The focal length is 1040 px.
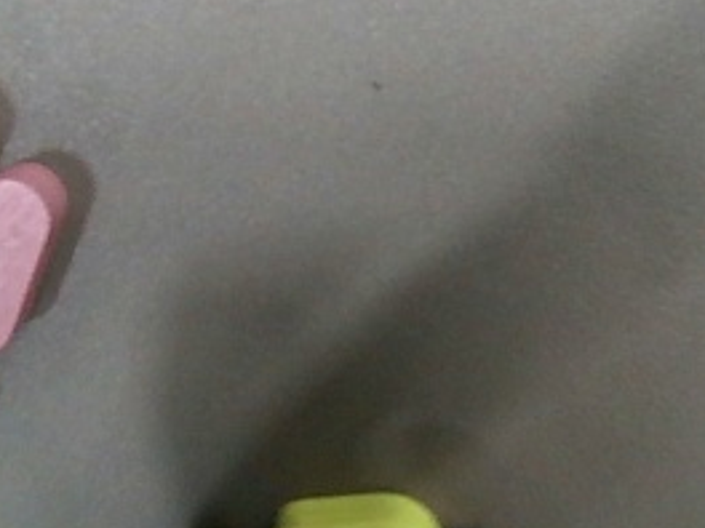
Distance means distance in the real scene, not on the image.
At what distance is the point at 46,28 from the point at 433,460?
80mm

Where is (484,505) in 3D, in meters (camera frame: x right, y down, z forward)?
(0.020, 0.036, 0.154)

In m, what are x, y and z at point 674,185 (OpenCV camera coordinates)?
(0.043, -0.010, 0.135)

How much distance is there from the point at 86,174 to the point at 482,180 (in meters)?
0.053

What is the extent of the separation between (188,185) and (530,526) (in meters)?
0.071

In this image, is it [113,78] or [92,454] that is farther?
[92,454]

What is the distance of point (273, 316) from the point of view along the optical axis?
0.478 feet

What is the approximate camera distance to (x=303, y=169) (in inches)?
5.41

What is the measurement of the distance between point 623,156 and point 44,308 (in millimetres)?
82

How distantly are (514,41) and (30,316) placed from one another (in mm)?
77

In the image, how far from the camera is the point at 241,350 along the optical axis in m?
0.148

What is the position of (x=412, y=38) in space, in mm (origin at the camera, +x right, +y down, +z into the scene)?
(8, -29, 130)

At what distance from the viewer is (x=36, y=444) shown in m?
0.156

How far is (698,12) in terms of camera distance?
12.6 cm

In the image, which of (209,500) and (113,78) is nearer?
(113,78)

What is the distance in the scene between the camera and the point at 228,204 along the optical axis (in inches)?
5.52

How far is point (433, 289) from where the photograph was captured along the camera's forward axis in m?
0.142

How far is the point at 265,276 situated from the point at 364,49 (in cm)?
3.4

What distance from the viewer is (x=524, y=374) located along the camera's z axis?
5.76 inches

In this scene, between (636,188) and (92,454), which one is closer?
(636,188)

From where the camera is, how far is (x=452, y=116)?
0.438 feet
